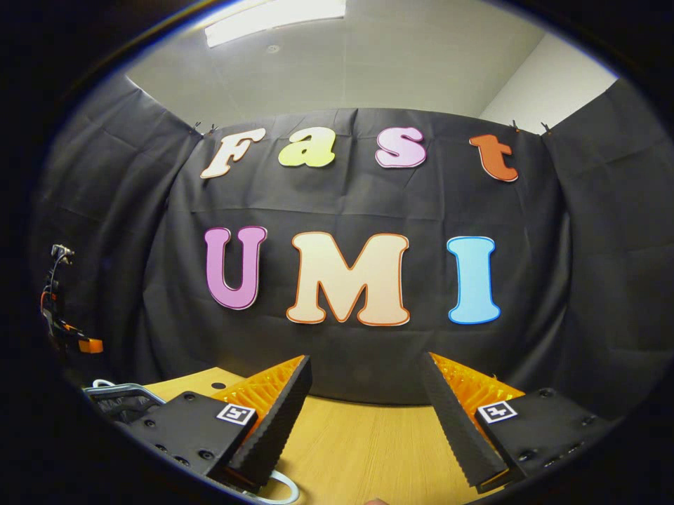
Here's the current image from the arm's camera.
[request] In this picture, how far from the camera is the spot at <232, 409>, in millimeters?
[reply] It's 70mm away.
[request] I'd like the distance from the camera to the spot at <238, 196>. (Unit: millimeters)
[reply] 797mm from the camera.
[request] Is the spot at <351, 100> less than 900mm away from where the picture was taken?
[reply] no
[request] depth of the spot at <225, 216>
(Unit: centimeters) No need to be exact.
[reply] Around 78cm.
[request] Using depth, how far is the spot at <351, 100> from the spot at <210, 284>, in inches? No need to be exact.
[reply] Close to 92in.
